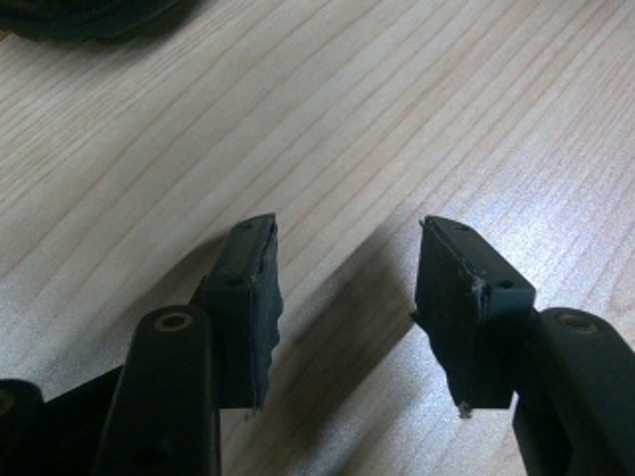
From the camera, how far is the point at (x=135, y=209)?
109 mm
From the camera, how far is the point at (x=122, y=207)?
109 mm
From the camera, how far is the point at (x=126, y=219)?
109 mm
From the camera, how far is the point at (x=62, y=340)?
102 mm
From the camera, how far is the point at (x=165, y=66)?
118 mm
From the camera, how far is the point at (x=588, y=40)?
136 mm
